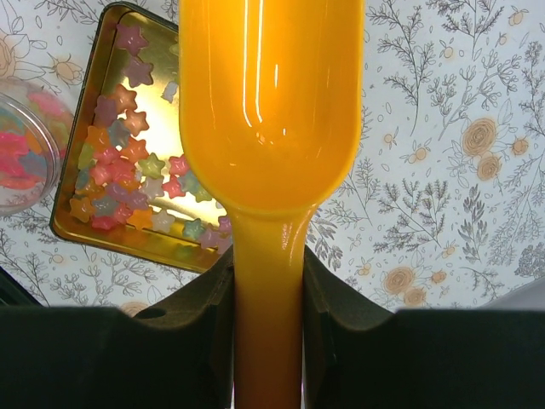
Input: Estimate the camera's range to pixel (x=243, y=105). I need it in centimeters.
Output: 10.0 cm
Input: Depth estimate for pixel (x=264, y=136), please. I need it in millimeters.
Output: 99 mm
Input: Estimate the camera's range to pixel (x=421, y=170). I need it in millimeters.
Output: 345 mm
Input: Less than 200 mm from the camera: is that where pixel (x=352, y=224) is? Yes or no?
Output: no
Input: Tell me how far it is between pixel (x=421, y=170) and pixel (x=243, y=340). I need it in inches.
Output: 12.0 in
